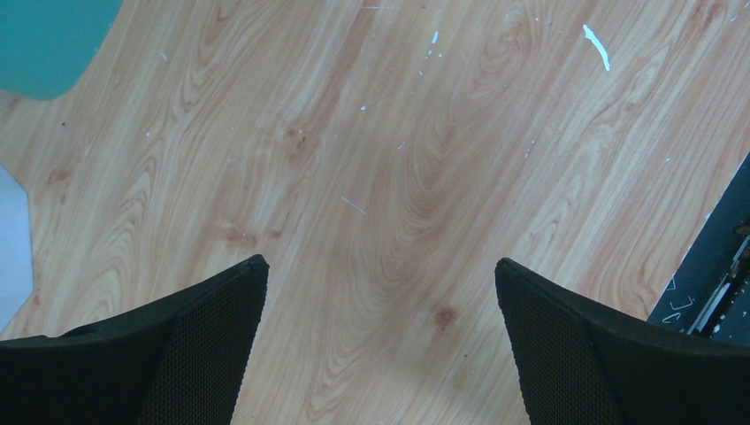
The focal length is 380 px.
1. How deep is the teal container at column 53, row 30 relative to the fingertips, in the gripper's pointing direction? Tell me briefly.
I'd say 21.0 cm.
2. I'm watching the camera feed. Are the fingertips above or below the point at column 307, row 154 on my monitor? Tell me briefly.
In the picture, the fingertips are below the point at column 307, row 154.
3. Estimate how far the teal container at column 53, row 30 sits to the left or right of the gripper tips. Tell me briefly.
For the teal container at column 53, row 30: 25.6 cm to the left.
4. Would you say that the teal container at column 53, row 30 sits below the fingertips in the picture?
No.
